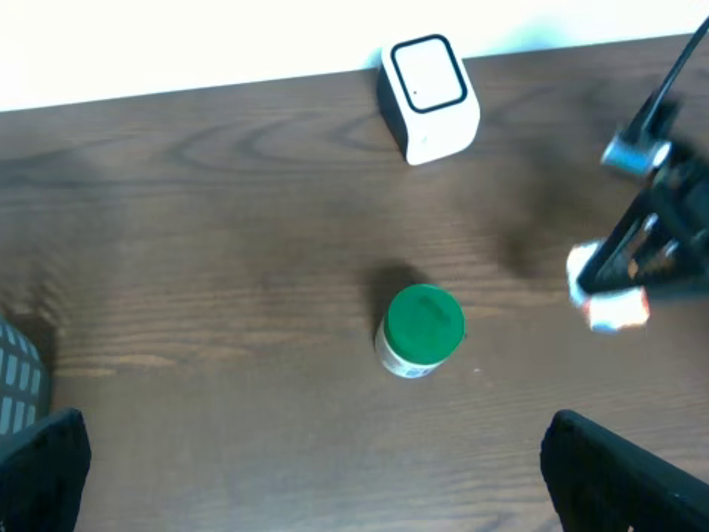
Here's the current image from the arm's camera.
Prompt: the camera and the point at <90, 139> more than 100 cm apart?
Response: No.

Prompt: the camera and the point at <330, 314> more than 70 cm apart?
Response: No.

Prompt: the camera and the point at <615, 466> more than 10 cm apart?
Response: No.

